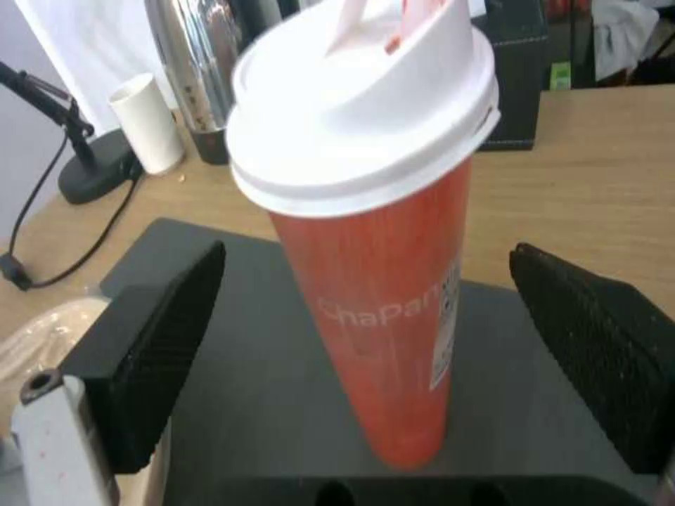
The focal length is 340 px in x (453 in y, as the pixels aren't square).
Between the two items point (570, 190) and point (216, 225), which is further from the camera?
point (216, 225)

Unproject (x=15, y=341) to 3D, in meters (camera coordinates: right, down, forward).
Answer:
(-0.250, 0.051, 0.260)

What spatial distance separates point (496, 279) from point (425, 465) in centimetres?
12.8

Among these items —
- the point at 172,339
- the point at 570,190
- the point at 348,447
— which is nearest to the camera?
the point at 172,339

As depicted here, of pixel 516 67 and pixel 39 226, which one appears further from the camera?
pixel 39 226

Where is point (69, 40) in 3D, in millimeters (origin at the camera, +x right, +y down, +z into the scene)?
(-591, -354, 736)

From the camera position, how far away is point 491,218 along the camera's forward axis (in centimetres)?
31.4

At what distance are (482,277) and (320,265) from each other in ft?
0.686

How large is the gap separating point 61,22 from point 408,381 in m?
0.937

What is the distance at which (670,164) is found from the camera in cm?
30.0

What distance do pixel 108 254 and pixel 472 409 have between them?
1.461ft

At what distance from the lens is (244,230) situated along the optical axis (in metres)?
0.394

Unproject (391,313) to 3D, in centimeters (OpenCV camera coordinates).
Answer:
(1.9, 1.5, 12.0)

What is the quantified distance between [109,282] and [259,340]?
0.227 m

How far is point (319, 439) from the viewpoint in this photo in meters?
0.233

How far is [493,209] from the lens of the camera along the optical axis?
320mm

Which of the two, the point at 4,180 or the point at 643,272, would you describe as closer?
the point at 643,272

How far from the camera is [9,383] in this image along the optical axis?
0.251m

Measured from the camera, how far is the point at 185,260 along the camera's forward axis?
38.6 cm

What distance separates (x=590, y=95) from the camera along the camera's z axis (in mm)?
385

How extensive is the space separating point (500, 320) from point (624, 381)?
18.7cm

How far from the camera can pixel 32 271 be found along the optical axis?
0.456m

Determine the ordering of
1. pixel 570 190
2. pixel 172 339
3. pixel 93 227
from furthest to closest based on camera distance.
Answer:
1. pixel 93 227
2. pixel 570 190
3. pixel 172 339
